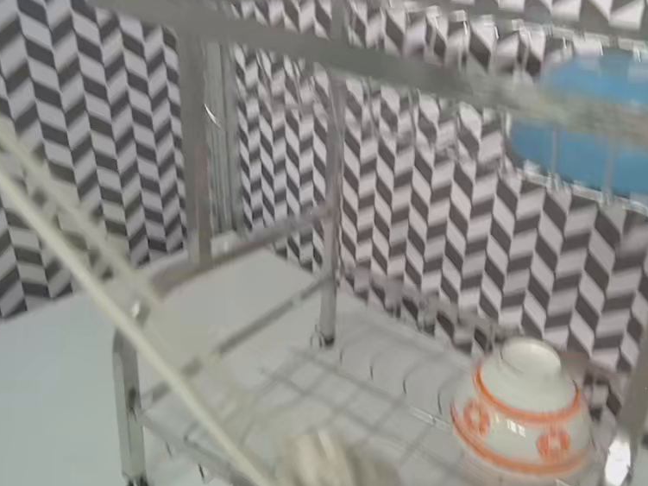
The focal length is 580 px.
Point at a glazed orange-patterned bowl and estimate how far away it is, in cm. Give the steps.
Pixel: (521, 420)
Edge pixels: (465, 449), (577, 385)
Apparent size = √((577 - 465)² + (449 - 385)²) = 129 px
Physical size ≈ 9.6 cm
Depth = focal length × physical size / apparent size = 580 × 9.6 / 129 = 43.2 cm
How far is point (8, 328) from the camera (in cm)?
60.3
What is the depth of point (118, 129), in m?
0.692
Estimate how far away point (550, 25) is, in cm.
45.4
